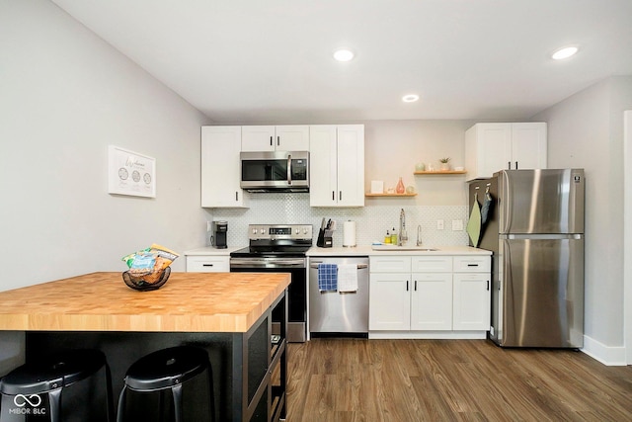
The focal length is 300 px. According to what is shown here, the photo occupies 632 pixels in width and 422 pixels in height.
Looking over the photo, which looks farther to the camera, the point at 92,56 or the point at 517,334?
the point at 517,334

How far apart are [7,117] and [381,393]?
8.92 ft

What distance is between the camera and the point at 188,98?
3.11 meters

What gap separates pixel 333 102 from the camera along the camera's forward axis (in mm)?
3197

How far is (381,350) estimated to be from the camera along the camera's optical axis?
2.91 m

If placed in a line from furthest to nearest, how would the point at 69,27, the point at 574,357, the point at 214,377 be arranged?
the point at 574,357 > the point at 69,27 > the point at 214,377

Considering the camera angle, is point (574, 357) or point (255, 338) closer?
point (255, 338)

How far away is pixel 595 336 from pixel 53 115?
4404 millimetres

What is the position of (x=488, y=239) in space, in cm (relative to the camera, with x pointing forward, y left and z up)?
(321, -183, -30)

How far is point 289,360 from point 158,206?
5.89ft

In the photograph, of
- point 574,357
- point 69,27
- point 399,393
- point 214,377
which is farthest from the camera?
point 574,357

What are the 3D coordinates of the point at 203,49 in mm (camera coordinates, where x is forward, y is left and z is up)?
(2188, 809, 1162)

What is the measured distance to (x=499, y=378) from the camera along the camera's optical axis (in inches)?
94.2

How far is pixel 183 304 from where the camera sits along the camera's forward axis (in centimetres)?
115

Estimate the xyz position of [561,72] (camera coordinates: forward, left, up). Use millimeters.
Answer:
(2510, -2033, 1145)

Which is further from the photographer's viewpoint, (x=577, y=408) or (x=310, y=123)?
(x=310, y=123)

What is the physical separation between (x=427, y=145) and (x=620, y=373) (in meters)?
2.73

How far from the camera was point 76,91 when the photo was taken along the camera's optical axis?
1.81 m

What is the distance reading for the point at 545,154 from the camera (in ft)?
11.0

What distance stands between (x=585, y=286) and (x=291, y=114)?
11.3 feet

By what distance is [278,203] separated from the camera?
381cm

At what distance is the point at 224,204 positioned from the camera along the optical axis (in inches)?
140

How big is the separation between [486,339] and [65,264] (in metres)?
3.66
